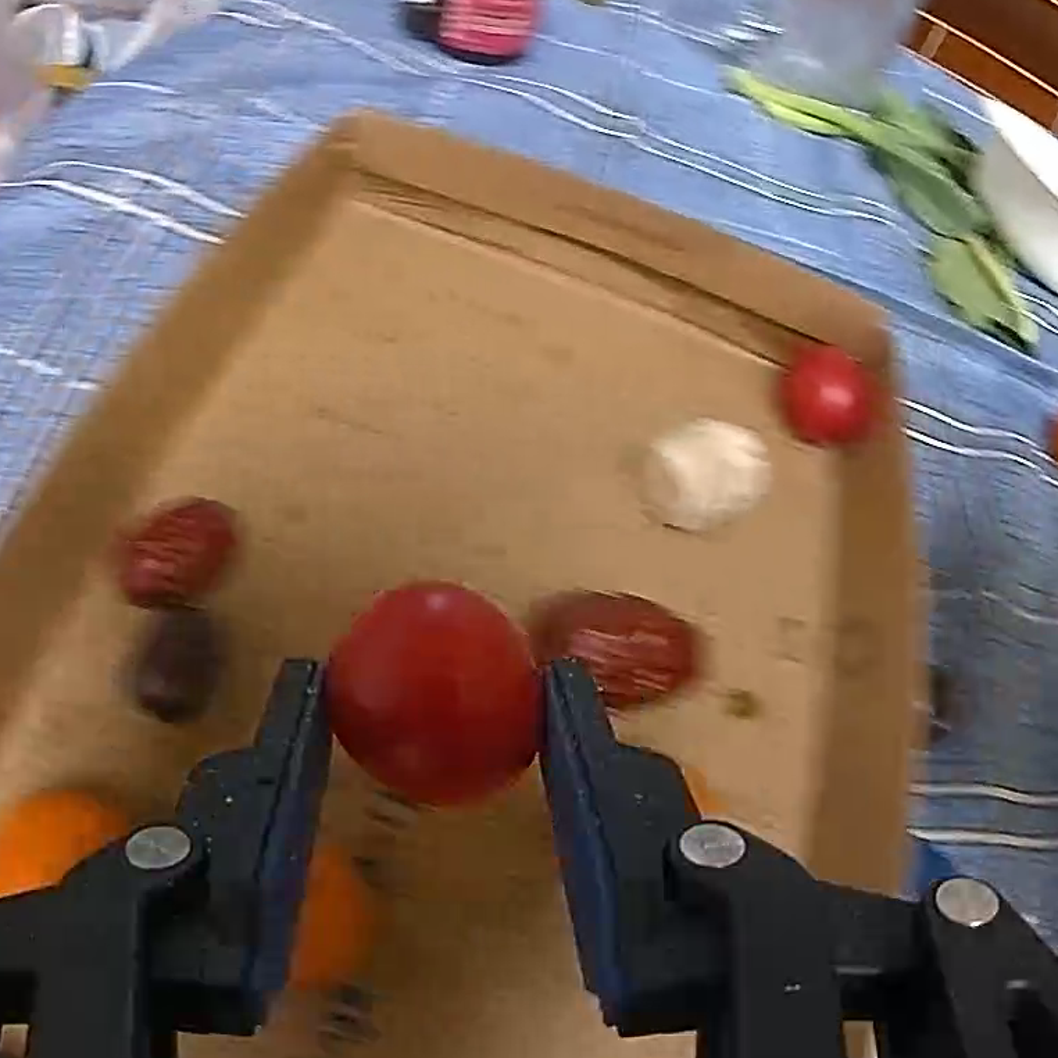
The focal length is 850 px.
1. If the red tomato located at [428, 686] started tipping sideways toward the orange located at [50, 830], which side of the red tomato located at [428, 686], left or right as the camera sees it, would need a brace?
left
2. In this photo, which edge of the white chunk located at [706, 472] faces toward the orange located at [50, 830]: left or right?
left
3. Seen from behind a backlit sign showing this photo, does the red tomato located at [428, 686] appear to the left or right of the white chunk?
right
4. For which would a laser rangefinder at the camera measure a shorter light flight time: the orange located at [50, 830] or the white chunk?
the orange
